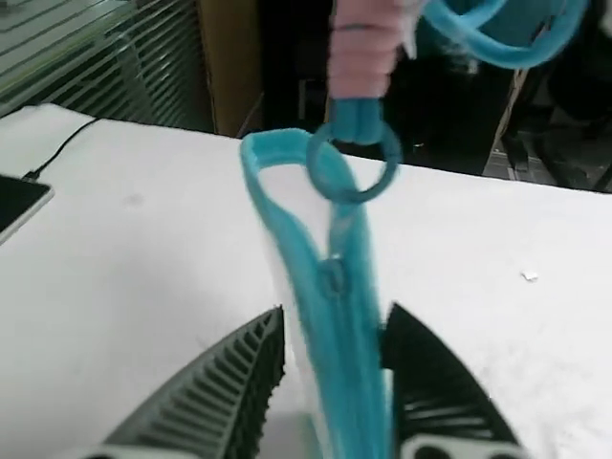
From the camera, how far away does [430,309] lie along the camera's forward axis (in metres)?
0.383

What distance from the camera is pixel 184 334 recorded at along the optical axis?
1.149 ft

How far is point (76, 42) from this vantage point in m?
0.720

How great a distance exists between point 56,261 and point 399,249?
0.324m

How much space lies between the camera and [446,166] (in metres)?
1.227

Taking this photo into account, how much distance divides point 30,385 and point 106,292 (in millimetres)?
90

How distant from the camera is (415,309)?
382 millimetres

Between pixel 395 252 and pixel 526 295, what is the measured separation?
12.4 cm

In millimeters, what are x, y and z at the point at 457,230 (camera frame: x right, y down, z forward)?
(160, 1, 459)

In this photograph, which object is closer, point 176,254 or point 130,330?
point 130,330

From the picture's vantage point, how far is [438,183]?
20.41 inches

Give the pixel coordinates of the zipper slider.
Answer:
(334,278)

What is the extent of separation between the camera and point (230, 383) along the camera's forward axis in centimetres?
9.9

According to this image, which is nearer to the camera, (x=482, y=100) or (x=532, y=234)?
(x=532, y=234)

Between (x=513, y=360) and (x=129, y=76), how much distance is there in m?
0.850

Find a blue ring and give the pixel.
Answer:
[354, 164]

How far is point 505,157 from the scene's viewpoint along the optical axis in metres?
2.143

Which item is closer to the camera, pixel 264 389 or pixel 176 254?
pixel 264 389

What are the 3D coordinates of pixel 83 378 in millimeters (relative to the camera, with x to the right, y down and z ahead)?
(-164, 109, 319)
